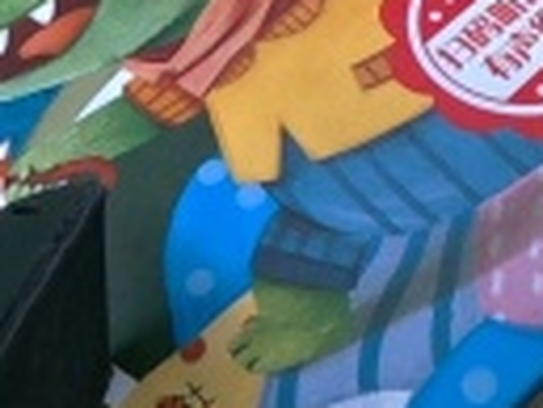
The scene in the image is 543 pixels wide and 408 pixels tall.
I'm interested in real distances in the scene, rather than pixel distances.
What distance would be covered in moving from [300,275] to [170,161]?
0.077ft

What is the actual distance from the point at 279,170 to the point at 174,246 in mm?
15

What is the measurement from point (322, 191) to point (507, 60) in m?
0.03

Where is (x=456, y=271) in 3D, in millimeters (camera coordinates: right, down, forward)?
(20, 7, 99)

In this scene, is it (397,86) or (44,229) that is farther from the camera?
(397,86)

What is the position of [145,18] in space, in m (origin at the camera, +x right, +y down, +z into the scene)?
(-0.018, -0.026, 0.128)

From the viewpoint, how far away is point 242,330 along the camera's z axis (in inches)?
3.90

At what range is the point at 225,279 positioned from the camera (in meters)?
0.10

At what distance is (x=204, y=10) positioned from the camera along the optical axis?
128mm

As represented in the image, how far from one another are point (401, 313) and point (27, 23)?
0.07 metres

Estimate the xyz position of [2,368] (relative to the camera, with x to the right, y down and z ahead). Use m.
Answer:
(-0.020, 0.012, 0.067)

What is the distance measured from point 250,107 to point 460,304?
0.04 metres

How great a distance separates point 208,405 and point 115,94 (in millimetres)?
45

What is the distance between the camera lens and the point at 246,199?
0.11 meters

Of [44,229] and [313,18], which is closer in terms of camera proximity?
[44,229]

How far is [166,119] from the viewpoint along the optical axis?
0.12 metres

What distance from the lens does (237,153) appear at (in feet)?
0.37

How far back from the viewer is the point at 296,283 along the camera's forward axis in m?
0.10

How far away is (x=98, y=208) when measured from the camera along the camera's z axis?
9.4 cm

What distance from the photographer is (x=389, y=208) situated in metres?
0.10
